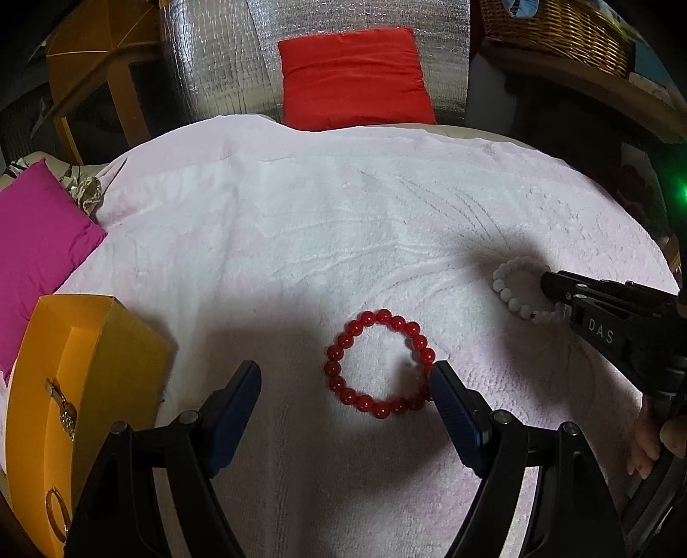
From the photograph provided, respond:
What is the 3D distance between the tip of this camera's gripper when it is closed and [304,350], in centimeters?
3.0

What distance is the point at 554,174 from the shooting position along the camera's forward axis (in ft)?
0.949

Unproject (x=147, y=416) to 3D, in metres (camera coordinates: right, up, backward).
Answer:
(-0.126, -0.079, -0.122)

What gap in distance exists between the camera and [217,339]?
16.1 centimetres

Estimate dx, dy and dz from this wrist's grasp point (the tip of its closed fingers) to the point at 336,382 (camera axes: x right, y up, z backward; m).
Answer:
(-0.003, -0.012, -0.004)

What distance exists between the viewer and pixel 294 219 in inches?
9.30

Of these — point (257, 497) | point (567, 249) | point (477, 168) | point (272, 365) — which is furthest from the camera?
point (477, 168)

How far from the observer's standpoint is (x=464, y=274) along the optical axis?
0.173m

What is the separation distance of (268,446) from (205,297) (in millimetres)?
124

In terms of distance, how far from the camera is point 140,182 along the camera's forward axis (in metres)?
0.376

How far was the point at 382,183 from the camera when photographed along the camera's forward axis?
268 mm

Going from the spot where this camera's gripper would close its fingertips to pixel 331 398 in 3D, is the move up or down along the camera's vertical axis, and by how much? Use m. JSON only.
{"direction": "down", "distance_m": 0.021}

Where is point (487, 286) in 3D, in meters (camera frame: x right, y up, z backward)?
(0.101, 0.006, -0.164)

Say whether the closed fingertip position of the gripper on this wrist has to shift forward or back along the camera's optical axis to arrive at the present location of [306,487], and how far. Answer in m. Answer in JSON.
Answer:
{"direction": "back", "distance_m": 0.027}

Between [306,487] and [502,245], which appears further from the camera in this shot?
[502,245]

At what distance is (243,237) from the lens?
0.228m

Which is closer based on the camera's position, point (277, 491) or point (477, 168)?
point (277, 491)

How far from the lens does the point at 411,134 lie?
1.262 feet

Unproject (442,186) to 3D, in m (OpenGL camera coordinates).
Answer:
(0.110, 0.118, -0.257)

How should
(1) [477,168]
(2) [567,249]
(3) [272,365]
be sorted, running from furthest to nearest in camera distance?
(1) [477,168] > (2) [567,249] > (3) [272,365]

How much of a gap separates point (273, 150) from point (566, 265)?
0.432 meters

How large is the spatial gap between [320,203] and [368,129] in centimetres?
28.2

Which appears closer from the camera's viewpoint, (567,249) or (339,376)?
(339,376)

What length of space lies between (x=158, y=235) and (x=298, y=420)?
0.978 feet

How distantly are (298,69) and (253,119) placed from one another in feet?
0.935

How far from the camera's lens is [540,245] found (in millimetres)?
191

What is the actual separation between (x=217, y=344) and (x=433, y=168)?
303 mm
